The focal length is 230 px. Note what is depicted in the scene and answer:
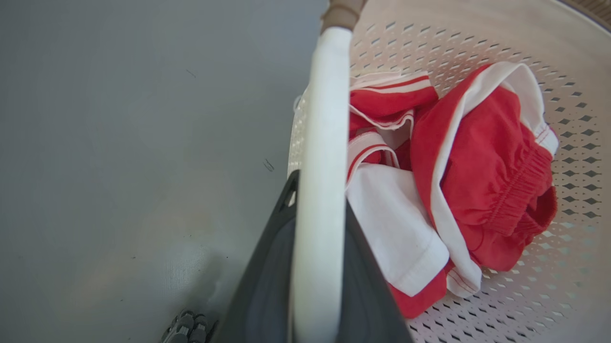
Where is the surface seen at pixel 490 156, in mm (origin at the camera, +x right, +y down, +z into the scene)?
(126, -4, 154)

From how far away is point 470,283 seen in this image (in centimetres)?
18.8

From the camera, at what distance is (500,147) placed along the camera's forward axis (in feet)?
0.506

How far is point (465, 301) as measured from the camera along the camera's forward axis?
195 millimetres

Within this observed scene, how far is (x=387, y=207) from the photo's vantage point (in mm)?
170

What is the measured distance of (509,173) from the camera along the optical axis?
15.6 cm

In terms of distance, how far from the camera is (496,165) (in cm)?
15.5

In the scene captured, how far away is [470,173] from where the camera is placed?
15.7cm

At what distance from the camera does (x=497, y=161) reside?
155mm

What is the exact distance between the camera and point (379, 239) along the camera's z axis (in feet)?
0.556
